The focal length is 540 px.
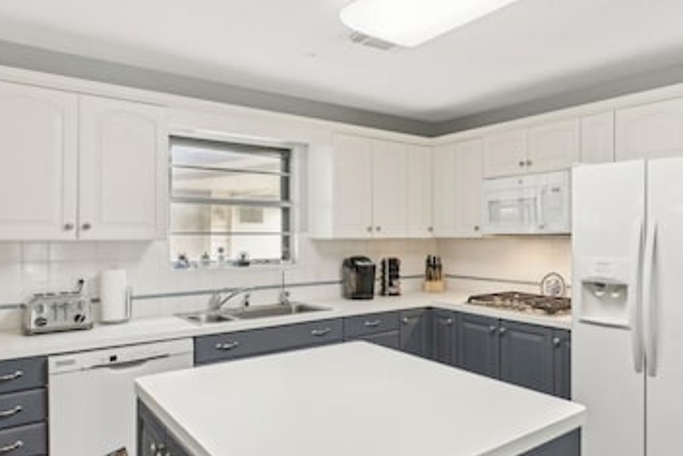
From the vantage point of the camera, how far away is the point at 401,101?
13.3 ft

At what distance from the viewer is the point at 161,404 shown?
169 cm

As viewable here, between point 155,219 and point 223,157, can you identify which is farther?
point 223,157

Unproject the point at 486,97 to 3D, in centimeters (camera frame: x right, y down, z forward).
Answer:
(109, -97, 383)

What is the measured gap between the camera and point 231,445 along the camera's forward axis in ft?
4.39

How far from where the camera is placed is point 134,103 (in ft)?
10.5

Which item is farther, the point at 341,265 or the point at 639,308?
the point at 341,265

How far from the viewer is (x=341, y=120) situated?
4273 millimetres

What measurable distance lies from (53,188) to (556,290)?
309 cm

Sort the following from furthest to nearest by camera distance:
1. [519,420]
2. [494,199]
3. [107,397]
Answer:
[494,199]
[107,397]
[519,420]

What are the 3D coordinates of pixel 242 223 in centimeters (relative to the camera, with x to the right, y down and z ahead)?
(-66, -4, 401)

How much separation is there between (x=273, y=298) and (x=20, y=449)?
65.1 inches

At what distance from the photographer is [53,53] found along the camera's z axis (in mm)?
3212

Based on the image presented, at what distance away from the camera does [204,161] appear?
384 centimetres

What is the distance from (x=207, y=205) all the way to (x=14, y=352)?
58.4 inches

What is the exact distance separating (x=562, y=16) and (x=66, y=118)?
2.51 meters

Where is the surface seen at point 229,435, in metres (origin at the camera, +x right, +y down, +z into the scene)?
(-0.26, 0.51, 1.40)

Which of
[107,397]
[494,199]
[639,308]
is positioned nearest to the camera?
[639,308]

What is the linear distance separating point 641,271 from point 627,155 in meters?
0.89

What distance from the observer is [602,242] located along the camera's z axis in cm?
247

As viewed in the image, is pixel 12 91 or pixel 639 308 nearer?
pixel 639 308

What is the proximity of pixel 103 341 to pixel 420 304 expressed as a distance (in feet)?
6.58

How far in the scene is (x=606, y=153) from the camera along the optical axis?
9.71 ft
